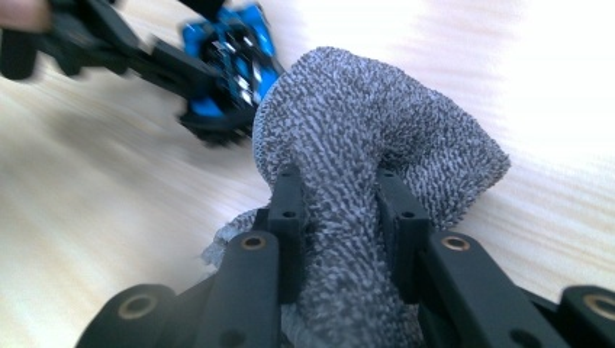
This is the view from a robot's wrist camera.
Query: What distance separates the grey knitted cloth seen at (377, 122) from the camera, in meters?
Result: That's 0.113 m.
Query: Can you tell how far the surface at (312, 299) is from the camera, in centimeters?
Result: Somewhere near 7.4 cm.
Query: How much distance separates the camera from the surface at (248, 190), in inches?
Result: Maybe 7.1 in.
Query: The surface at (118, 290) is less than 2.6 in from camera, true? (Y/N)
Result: N.
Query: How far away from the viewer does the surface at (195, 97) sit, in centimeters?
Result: Its depth is about 18.1 cm.
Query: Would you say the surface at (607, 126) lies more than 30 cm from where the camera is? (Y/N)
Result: N.
